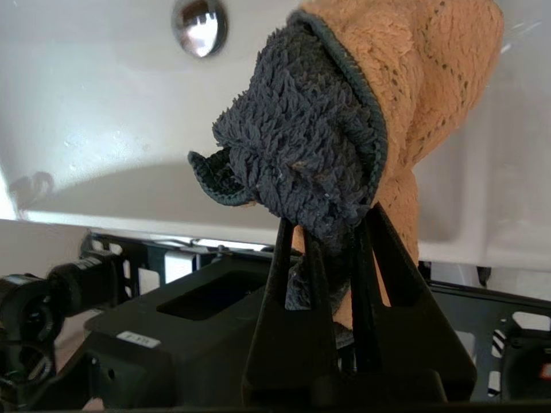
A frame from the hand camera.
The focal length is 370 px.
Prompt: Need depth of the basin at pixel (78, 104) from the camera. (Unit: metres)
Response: 0.544 m

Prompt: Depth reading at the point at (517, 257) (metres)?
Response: 0.289 m

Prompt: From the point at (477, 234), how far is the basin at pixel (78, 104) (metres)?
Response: 0.540 m

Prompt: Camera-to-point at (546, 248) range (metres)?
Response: 0.275 m

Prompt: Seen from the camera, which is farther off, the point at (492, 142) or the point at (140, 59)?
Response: the point at (140, 59)

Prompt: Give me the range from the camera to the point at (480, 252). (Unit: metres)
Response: 0.253 m

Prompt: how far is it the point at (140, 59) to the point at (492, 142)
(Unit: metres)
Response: 0.454 m

